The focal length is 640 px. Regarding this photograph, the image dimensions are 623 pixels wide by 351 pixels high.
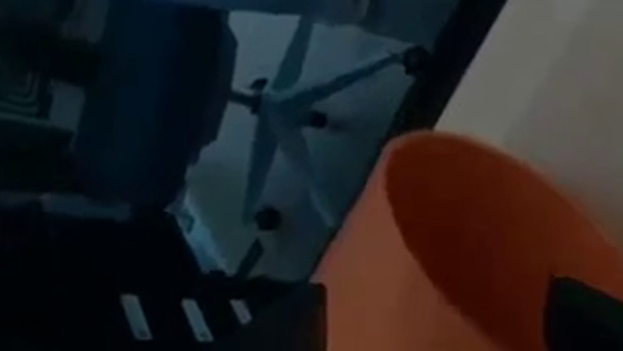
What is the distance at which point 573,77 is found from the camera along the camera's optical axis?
186 millimetres

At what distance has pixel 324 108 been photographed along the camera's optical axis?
1576 millimetres

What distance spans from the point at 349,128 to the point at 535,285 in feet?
4.374

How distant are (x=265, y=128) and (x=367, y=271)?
1.566 meters

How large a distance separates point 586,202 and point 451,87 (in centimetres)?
7.0

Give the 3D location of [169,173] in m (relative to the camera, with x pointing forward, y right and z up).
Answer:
(1.291, -0.276, 0.003)

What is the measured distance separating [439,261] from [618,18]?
87 millimetres

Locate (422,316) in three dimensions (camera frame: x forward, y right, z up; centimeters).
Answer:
(12.5, 2.2, -2.8)

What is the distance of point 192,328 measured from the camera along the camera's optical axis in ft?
1.541

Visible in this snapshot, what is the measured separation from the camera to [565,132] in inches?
7.26

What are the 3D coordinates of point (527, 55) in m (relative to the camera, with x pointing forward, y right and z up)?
(0.201, 0.070, 0.038)

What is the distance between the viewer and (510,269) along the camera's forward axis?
0.542ft

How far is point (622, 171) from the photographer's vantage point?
0.168 m

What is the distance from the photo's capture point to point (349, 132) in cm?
148.6

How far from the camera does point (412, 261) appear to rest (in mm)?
125

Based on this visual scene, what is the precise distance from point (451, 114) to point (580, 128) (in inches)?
2.06

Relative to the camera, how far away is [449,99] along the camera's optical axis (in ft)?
0.737
